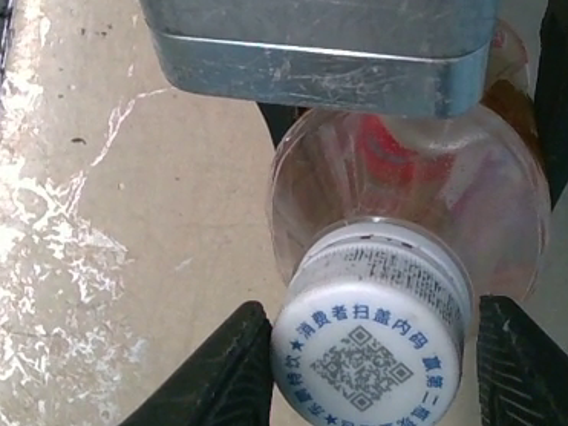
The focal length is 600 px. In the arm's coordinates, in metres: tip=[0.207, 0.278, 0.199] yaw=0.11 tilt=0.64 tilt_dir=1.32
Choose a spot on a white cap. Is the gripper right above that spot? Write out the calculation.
White cap: pixel (375, 316)
Going straight down, the gripper lands at: (376, 329)
Offset right in the image ≈ -0.004 m
Offset up in the image ≈ 0.004 m
Image right, in the arm's axes = (cos(yaw), sin(yaw)) = (cos(0.11), sin(0.11)) = (0.994, 0.110)
Image up, in the arm's axes = (-sin(yaw), cos(yaw)) = (-0.110, 0.994)
Move = offset right * image right + offset up * image up = -0.004 * (0.994, 0.110) + 0.004 * (-0.110, 0.994) = (-0.004, 0.004) m
Target = tip + move = (0.207, 0.278) + (-0.004, 0.004) = (0.203, 0.282) m
Length of the move = sqrt((-0.004)^2 + 0.004^2) = 0.006 m
Lined up (within 0.02 m)? 0.006 < 0.02, so yes
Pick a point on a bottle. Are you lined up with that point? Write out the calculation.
Bottle: pixel (403, 219)
Going straight down, the gripper lands at: (376, 329)
Offset right in the image ≈ 0.005 m
Offset up in the image ≈ 0.018 m
Image right, in the arm's axes = (cos(yaw), sin(yaw)) = (cos(0.11), sin(0.11)) = (0.994, 0.110)
Image up, in the arm's axes = (-sin(yaw), cos(yaw)) = (-0.110, 0.994)
Move = offset right * image right + offset up * image up = 0.005 * (0.994, 0.110) + 0.018 * (-0.110, 0.994) = (0.003, 0.018) m
Target = tip + move = (0.207, 0.278) + (0.003, 0.018) = (0.210, 0.296) m
Length of the move = sqrt(0.003^2 + 0.018^2) = 0.018 m
Lined up (within 0.02 m)? 0.018 < 0.02, so yes
